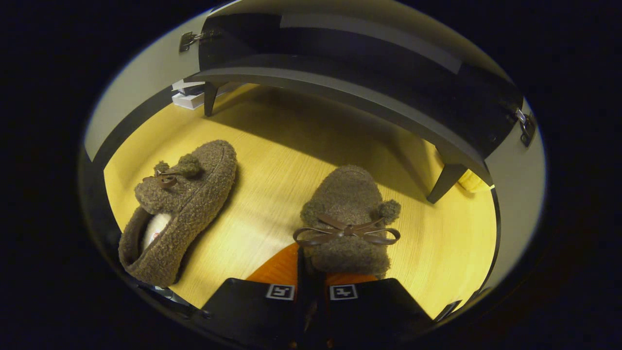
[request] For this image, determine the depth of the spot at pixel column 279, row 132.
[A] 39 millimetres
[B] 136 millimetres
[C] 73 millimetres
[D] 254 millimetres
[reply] [D]
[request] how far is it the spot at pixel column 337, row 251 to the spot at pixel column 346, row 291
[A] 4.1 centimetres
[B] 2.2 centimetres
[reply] [A]
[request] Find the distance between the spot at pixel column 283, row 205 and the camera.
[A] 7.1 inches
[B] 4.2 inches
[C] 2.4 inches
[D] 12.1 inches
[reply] [A]
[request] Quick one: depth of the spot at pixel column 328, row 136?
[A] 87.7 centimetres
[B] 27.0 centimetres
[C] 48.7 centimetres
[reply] [B]
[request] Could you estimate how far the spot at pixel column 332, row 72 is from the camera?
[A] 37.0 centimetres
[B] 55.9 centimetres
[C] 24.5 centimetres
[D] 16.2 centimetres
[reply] [D]
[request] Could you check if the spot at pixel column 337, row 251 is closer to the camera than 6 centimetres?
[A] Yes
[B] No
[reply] [B]
